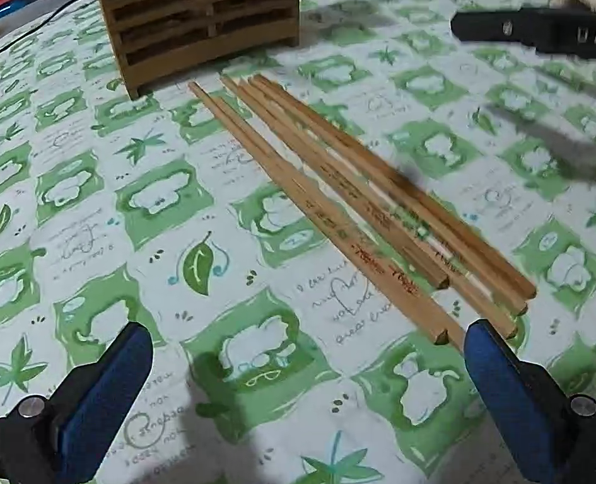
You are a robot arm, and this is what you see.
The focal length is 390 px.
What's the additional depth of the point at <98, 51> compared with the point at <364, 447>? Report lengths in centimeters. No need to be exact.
18 centimeters
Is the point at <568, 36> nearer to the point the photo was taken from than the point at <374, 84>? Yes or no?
Yes
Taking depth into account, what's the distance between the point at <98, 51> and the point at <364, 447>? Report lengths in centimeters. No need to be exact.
37 centimeters
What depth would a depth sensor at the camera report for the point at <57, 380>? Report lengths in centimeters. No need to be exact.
12 centimeters
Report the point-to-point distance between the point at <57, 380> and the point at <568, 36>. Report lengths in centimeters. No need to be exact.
25 centimeters
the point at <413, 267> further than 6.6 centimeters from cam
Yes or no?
Yes
